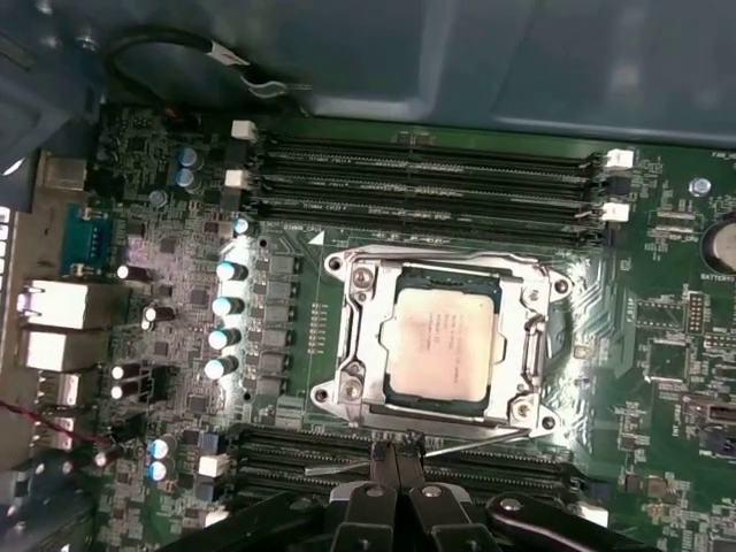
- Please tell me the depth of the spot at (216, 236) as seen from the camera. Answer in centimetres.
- I'd estimate 20.1 cm.
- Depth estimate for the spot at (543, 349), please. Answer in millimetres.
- Maybe 184 mm.
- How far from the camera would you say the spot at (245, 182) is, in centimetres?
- Depth: 18.4 cm.
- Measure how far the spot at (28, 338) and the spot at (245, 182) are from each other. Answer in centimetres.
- Somewhere around 10.3 cm.
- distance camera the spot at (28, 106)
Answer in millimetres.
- That's 140 mm.
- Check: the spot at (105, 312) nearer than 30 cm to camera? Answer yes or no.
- yes
